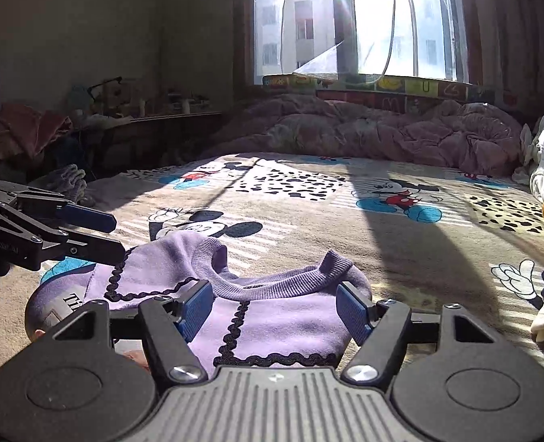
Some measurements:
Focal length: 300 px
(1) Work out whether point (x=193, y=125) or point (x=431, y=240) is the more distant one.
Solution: point (x=193, y=125)
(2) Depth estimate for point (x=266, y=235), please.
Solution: approx. 447 mm
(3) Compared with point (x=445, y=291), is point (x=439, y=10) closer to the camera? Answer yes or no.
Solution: no
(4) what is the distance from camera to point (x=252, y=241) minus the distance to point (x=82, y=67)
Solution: approx. -1025 mm
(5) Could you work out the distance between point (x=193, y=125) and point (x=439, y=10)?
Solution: approx. 1712 mm
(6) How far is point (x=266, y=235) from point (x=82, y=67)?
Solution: approx. 1851 mm
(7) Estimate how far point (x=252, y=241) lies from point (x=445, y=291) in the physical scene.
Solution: approx. 263 mm
